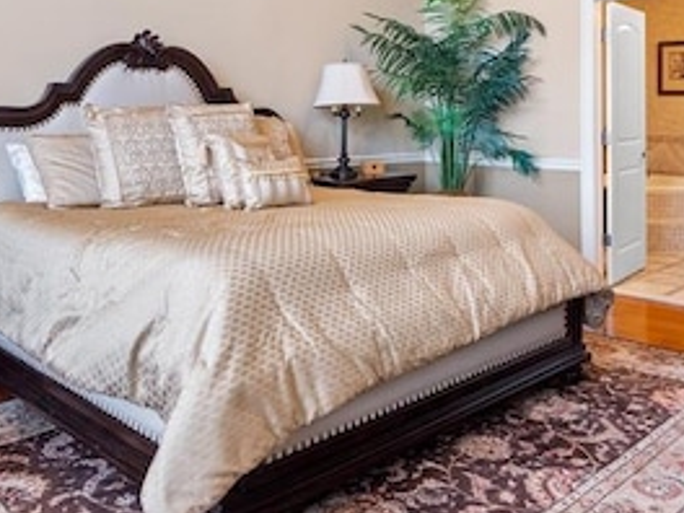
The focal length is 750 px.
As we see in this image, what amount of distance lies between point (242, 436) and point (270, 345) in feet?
0.82

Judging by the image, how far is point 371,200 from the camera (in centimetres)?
354

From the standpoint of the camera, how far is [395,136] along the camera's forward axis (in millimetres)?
5957

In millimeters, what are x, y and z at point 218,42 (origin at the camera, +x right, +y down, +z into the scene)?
(-798, -1403, 4706)

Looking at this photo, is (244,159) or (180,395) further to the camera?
(244,159)

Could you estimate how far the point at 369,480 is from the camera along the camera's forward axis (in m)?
2.69

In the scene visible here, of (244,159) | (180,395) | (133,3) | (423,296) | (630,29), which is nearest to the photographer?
(180,395)

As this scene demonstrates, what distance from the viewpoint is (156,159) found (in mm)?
3725

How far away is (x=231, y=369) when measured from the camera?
2.12 meters

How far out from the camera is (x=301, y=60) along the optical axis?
5195mm

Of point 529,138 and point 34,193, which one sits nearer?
point 34,193

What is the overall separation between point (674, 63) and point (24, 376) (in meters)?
7.70

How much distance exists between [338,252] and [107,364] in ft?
2.60

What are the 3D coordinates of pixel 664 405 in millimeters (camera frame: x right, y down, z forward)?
(1362, 597, 3293)

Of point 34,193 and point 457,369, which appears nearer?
point 457,369

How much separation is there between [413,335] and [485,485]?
0.54m

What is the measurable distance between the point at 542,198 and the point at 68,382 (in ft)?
12.5

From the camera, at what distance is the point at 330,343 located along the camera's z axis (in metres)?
2.34

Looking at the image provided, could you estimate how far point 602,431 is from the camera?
3.05 meters

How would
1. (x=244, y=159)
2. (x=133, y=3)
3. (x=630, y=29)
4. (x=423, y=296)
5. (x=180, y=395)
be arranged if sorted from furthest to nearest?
(x=630, y=29), (x=133, y=3), (x=244, y=159), (x=423, y=296), (x=180, y=395)

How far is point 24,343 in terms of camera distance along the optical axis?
2.90m

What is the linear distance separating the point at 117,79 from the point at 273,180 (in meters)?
1.43

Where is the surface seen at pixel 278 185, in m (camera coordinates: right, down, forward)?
(-0.29, -0.34, 3.41)
